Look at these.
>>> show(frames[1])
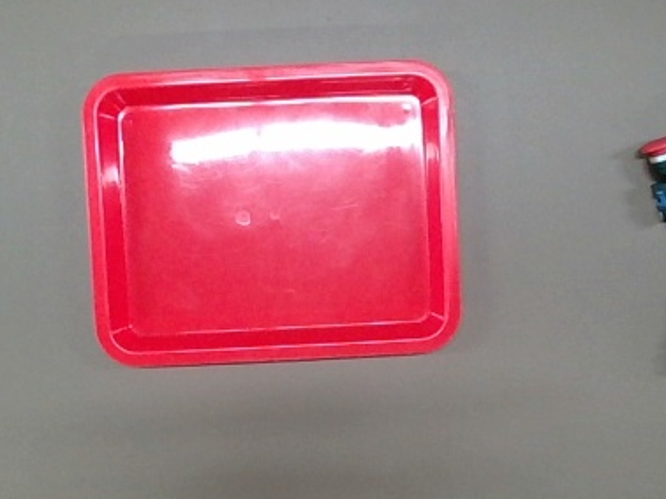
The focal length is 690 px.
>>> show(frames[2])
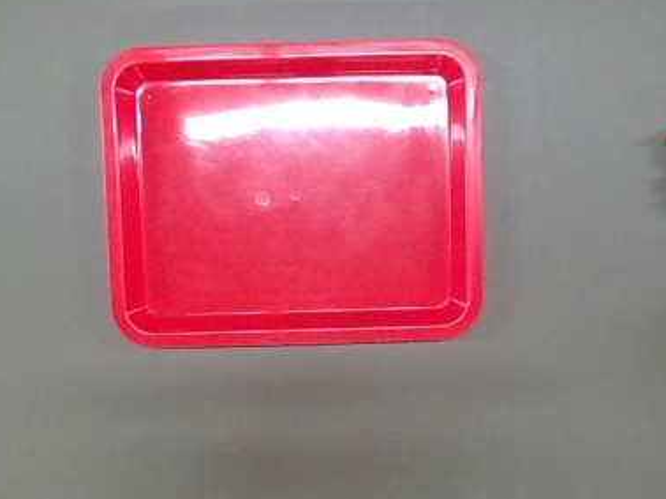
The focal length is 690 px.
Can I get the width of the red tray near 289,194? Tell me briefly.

33.4 cm or so.

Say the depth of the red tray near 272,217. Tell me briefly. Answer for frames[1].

64.2 cm, roughly.

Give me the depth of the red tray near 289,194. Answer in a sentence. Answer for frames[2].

It's about 62.8 cm away.

